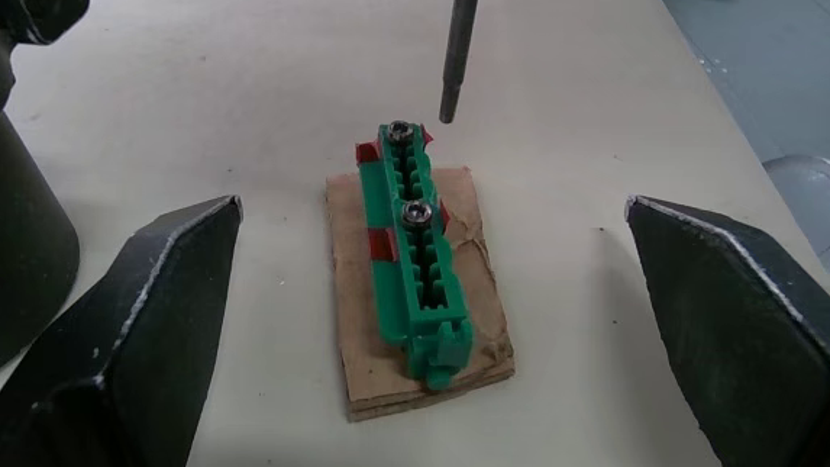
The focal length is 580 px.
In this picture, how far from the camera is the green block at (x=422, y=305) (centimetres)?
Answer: Roughly 8.9 cm
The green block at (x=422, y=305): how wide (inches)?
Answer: Roughly 0.5 in
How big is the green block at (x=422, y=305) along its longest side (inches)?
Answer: Roughly 1.9 in
